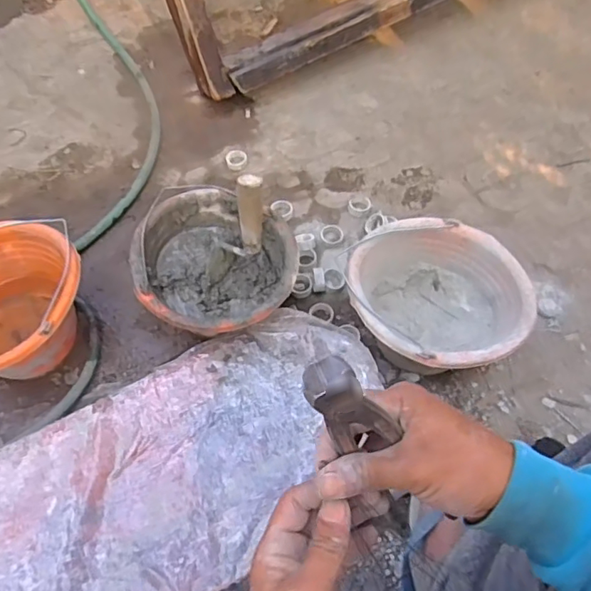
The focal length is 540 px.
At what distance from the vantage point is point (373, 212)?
41.45 inches

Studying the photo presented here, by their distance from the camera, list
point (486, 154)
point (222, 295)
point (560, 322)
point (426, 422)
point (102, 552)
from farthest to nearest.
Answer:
point (486, 154) → point (560, 322) → point (222, 295) → point (102, 552) → point (426, 422)

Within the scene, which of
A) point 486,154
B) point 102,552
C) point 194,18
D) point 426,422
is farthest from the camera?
point 486,154

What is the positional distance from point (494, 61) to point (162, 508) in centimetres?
123.2

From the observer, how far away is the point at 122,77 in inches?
48.94

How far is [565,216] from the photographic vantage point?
1.057 meters

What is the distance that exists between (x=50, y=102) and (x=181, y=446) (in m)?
0.877

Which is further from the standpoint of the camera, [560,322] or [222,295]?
[560,322]

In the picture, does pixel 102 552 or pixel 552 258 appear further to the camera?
pixel 552 258

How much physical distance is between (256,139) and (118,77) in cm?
38.5

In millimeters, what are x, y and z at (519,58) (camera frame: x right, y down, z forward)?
(552, -586, 1320)

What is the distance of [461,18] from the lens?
1397 mm

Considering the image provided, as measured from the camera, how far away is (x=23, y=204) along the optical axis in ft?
3.486

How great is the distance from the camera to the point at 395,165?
112.1 centimetres

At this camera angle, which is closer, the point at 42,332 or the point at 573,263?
the point at 42,332

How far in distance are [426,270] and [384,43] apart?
2.381 feet

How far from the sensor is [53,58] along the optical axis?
1279mm

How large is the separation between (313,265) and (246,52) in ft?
1.757

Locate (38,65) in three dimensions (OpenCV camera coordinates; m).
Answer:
(-0.609, -0.543, 1.266)

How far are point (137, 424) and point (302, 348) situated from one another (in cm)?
26.3

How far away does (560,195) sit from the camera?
1.089 m

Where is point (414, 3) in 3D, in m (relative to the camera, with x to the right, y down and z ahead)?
(0.278, -0.685, 1.254)

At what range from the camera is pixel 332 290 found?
3.102 feet
